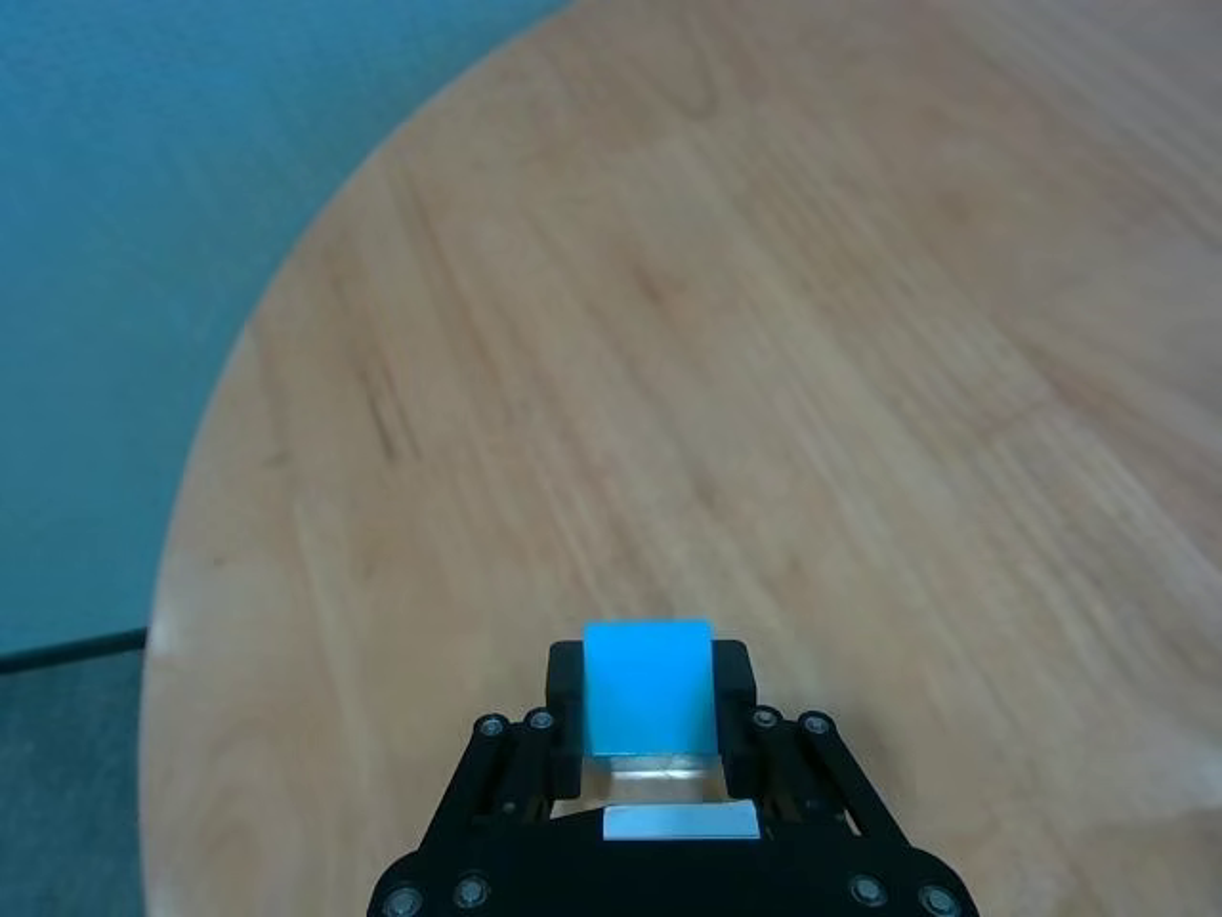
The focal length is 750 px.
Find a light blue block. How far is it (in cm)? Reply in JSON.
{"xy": [646, 667], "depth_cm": 16.7}
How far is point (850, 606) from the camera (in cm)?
20.2
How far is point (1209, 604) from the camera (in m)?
0.190
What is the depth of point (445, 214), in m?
0.292
